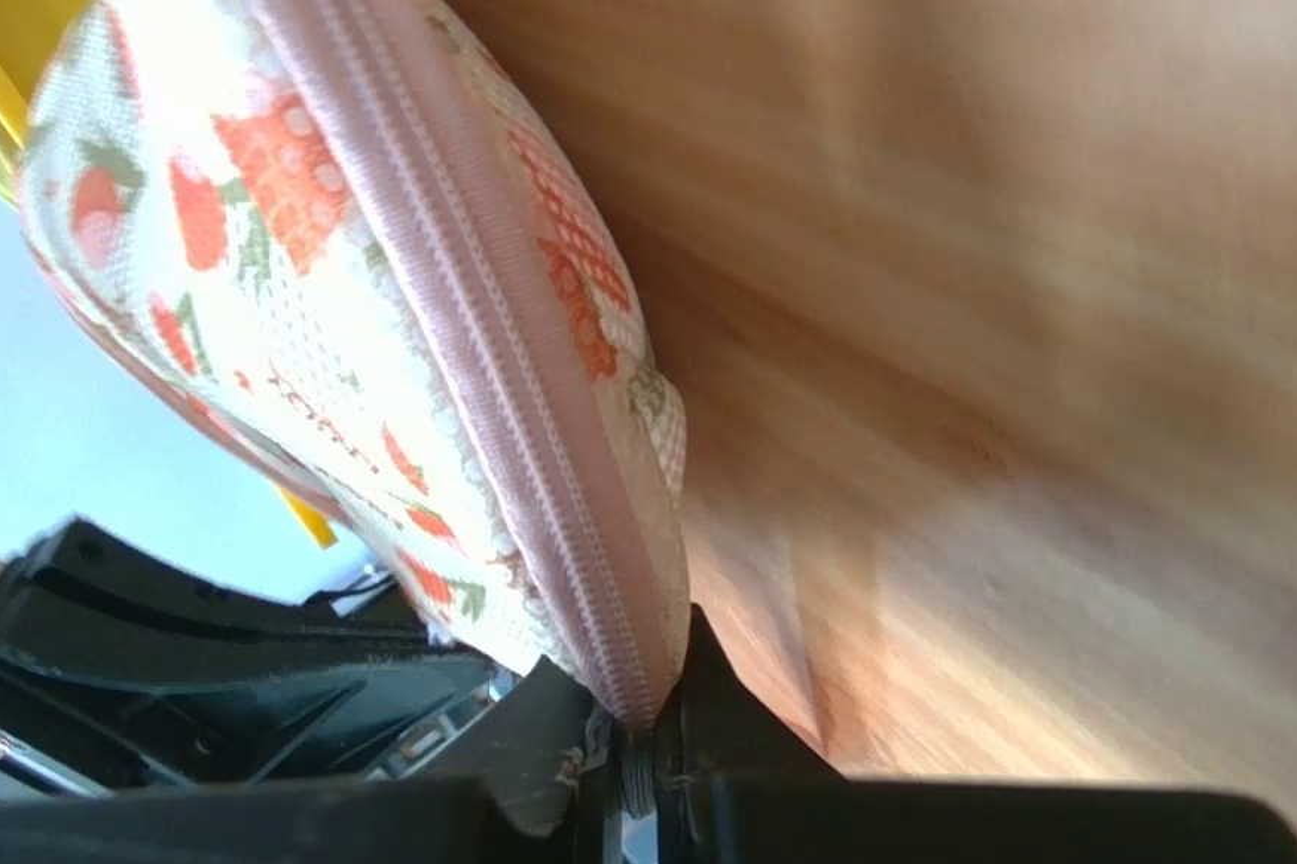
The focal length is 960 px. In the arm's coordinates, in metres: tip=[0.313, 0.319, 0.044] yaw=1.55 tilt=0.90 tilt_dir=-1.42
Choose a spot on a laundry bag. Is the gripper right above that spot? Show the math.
Laundry bag: at (322, 244)
Where the gripper would land: (787, 502)
Offset right in the image: about -0.034 m
Offset up in the image: about 0.061 m
Image right, in the arm's axes = (cos(yaw), sin(yaw)) = (cos(1.55), sin(1.55)) = (0.021, 1.000)
Image up, in the arm's axes = (-sin(yaw), cos(yaw)) = (-1.000, 0.021)
Move = offset right * image right + offset up * image up = -0.034 * (0.021, 1.000) + 0.061 * (-1.000, 0.021) = (-0.062, -0.033) m
New position = tip + move = (0.313, 0.319) + (-0.062, -0.033) = (0.251, 0.286) m
Distance to move = sqrt((-0.062)^2 + (-0.033)^2) = 0.070 m
Lined up (within 0.02 m)? 0.070 >= 0.02, so no
